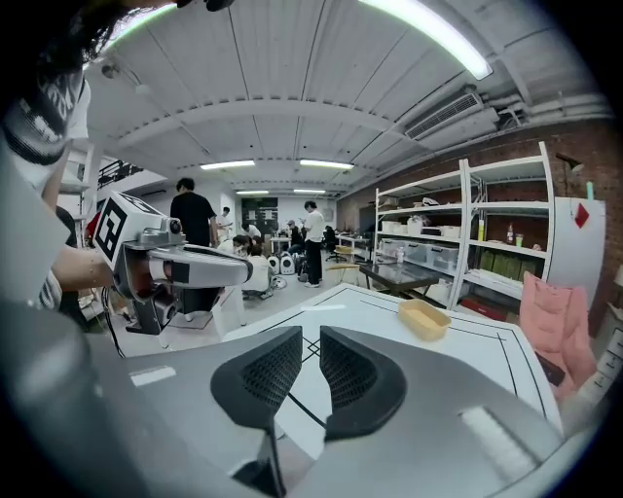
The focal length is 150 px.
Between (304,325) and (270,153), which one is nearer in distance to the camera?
(304,325)

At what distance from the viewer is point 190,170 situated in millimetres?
3439

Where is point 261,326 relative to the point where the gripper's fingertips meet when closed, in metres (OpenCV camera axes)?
(-0.148, 0.179, 0.303)

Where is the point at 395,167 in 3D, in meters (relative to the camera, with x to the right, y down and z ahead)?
(2.266, -2.255, 3.353)

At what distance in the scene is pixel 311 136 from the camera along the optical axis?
265.3 centimetres

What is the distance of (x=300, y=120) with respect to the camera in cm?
210.3

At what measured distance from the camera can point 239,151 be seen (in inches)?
117.95

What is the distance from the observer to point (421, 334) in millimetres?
351

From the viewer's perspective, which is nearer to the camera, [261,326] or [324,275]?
[261,326]

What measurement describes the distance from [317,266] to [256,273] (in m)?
1.195

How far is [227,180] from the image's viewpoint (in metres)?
4.958

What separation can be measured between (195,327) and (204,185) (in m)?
5.132

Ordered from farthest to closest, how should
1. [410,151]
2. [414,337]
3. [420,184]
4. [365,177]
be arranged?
[365,177] → [410,151] → [420,184] → [414,337]

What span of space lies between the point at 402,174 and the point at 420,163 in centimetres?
63.1

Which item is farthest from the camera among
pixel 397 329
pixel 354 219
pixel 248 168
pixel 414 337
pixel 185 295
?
pixel 354 219

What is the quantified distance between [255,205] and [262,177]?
1.197 metres

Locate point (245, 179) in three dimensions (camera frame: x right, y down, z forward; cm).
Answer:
(-254.8, -275.9, 505.7)

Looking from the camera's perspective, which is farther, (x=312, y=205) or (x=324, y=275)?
(x=324, y=275)

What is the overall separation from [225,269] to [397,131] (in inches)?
129.30

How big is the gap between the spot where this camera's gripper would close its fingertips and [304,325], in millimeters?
371

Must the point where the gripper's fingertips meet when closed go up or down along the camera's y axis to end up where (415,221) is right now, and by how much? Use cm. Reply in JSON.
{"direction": "up", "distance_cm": 58.9}

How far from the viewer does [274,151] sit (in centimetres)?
321.7

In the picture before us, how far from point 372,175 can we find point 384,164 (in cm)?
76.0

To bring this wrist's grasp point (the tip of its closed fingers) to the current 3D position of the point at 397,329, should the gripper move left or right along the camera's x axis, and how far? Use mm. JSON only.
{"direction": "right", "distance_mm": 288}

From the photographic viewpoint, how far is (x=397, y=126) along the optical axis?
1975mm

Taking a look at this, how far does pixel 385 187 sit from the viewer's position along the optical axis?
4007mm

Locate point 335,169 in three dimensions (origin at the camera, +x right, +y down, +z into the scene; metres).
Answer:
(0.773, -2.692, 4.469)
